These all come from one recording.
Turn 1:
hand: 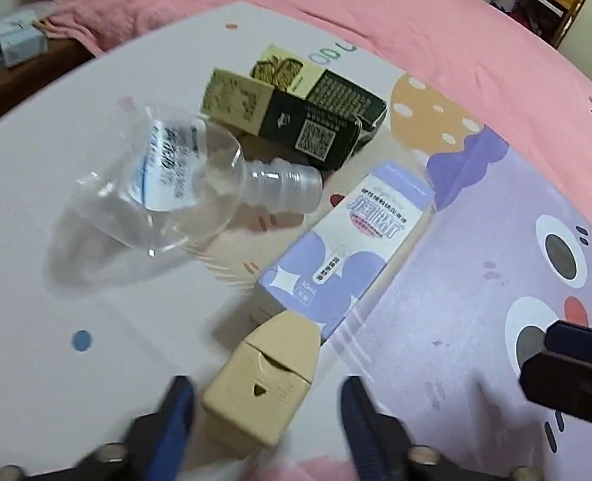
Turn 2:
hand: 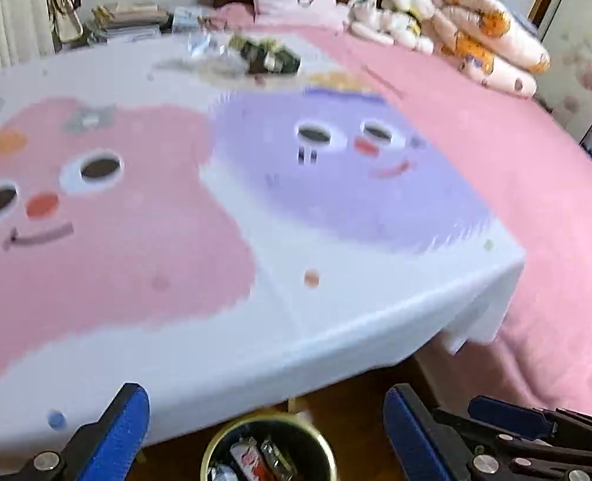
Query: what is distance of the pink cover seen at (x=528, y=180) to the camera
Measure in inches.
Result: 34.3 in
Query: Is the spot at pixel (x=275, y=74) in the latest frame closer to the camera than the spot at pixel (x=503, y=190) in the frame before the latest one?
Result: no
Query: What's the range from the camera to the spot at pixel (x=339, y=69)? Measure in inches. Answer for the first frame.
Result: 11.6 in
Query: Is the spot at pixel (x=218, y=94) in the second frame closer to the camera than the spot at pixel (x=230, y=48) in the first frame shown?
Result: no
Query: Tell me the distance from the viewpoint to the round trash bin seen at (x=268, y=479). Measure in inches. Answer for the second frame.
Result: 23.9 in
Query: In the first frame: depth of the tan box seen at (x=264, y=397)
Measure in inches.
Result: 3.6 in
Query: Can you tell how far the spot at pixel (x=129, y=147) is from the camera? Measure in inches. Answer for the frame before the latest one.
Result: 5.9 in
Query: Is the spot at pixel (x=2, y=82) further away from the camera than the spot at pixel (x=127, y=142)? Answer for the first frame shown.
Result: yes
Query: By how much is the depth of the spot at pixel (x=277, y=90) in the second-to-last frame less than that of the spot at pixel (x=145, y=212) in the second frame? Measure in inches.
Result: 4.4 in
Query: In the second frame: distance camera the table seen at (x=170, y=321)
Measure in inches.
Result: 9.2 in
